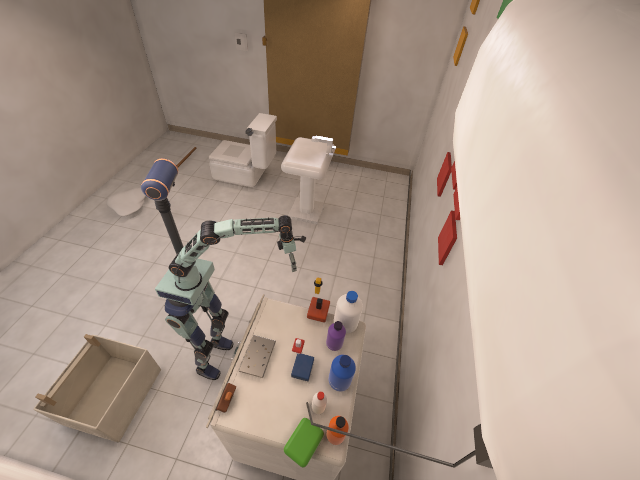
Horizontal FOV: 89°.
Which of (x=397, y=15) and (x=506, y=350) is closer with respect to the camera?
(x=506, y=350)

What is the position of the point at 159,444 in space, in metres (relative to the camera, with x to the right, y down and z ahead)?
(-1.098, 1.399, 2.215)

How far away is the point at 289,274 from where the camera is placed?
327.8 cm

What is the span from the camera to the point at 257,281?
3.19 meters

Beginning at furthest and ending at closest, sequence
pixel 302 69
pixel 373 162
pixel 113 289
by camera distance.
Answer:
pixel 373 162 > pixel 302 69 > pixel 113 289

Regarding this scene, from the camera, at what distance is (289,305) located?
2053 millimetres

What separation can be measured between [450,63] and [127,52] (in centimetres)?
380.0

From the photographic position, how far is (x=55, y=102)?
323.7cm

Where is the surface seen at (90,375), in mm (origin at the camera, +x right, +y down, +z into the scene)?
(-1705, 1007, 2405)

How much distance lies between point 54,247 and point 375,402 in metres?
3.46

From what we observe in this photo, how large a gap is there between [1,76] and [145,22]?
1.87m

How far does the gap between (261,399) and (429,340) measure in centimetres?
103.9

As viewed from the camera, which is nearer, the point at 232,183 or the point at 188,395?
the point at 188,395

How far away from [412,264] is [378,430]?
1.43m

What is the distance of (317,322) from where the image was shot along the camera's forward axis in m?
1.98

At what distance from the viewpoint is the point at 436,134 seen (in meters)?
3.31

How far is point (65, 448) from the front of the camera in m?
2.16

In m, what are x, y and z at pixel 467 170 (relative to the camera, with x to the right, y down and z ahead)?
(0.317, -0.150, 0.697)

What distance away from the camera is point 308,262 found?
3.40 metres

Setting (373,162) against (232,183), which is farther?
(373,162)

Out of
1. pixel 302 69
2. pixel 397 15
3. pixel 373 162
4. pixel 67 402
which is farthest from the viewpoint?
pixel 373 162

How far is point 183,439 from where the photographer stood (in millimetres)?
2244

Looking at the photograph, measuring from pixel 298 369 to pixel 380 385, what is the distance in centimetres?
113.3
